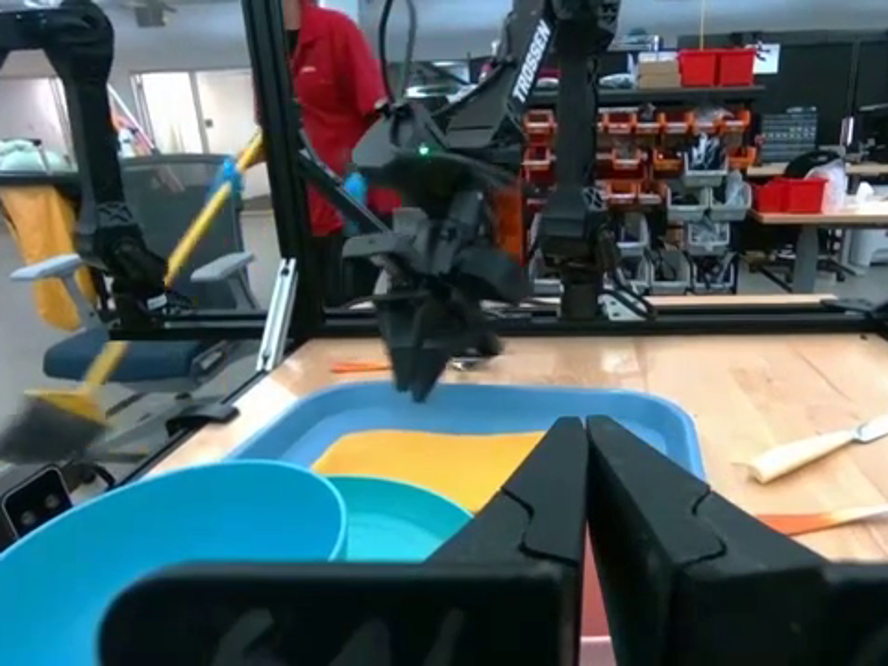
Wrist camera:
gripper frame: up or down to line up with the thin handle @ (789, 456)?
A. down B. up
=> A. down
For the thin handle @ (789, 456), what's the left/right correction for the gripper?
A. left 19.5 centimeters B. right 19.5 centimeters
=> B. right 19.5 centimeters
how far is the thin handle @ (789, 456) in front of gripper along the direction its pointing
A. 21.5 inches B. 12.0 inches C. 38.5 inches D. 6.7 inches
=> B. 12.0 inches
